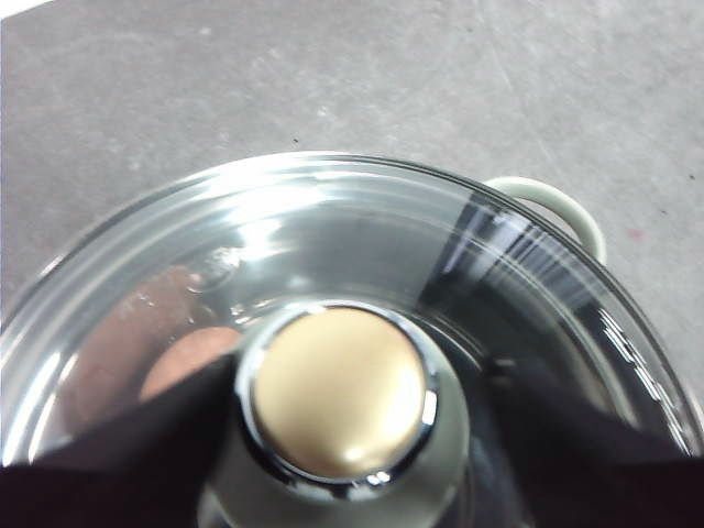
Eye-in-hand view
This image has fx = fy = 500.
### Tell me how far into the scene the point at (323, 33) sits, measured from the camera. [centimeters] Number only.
48.1

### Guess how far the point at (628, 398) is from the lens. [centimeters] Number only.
19.0

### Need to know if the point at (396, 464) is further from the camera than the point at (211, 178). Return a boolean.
False

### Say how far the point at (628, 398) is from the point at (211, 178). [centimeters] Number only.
18.8

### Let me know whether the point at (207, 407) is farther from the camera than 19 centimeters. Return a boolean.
False

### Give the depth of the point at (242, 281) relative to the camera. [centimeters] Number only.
22.0

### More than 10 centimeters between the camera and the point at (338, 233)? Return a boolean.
True

